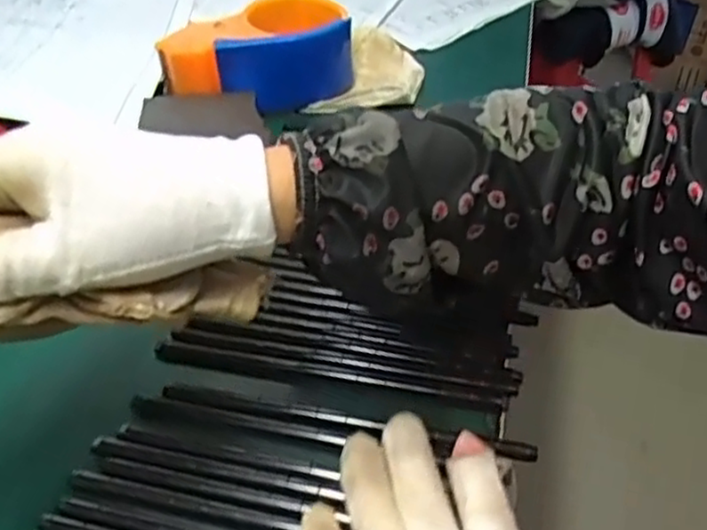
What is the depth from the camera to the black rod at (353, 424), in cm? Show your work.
Opposite edges: (162, 397), (537, 461)
Physical size across the line of sight ≈ 17.6 cm
Apparent size = √((537 - 162)² + (461 - 397)²) = 380 px
Focal length ≈ 710 px
Distance from the camera = focal length × physical size / apparent size = 710 × 17.6 / 380 = 32.9 cm
